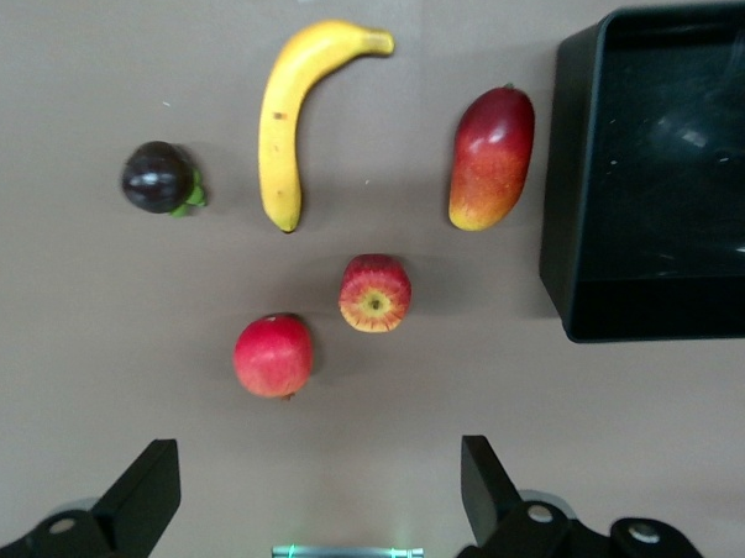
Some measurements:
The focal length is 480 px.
If someone blew on the box @ (641, 261) from the side facing the middle of the photo, which way would it drift in the image, right or left?
Answer:
Right.
Is the box @ (641, 261)'s pixel x-coordinate greater than half the image width?
Answer:
Yes.
